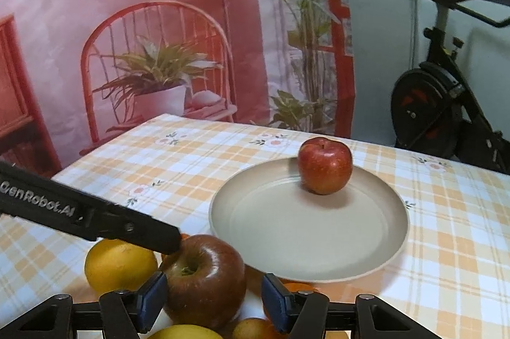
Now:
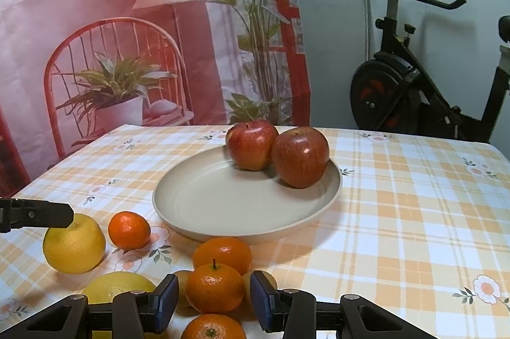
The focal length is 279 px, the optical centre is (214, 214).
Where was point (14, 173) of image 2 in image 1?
[43, 155]
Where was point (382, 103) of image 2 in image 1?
[423, 114]
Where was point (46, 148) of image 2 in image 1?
[79, 131]
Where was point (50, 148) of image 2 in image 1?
[84, 132]
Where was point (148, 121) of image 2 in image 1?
[190, 112]
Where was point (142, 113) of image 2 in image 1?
[184, 102]
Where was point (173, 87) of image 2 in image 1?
[218, 78]
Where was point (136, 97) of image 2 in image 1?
[179, 86]
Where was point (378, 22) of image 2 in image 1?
[427, 31]
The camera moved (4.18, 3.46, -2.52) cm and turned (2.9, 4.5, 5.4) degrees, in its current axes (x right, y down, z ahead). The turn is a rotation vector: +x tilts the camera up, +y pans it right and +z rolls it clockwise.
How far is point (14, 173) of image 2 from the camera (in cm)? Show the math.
Match in image 1: (43, 155)
Lens distortion: too large to triangulate
Estimated depth ≈ 63.2 cm
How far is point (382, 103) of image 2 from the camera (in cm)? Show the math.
Match in image 1: (423, 114)
Lens distortion: too large to triangulate
Estimated depth ≈ 108.3 cm
